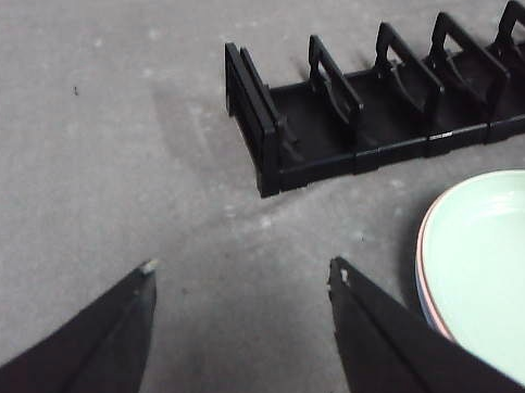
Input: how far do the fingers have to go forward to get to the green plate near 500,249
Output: 8.8 in
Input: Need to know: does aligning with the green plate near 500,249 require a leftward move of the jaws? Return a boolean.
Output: false
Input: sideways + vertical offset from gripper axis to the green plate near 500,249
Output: right by 7.6 in; down by 5.0 in
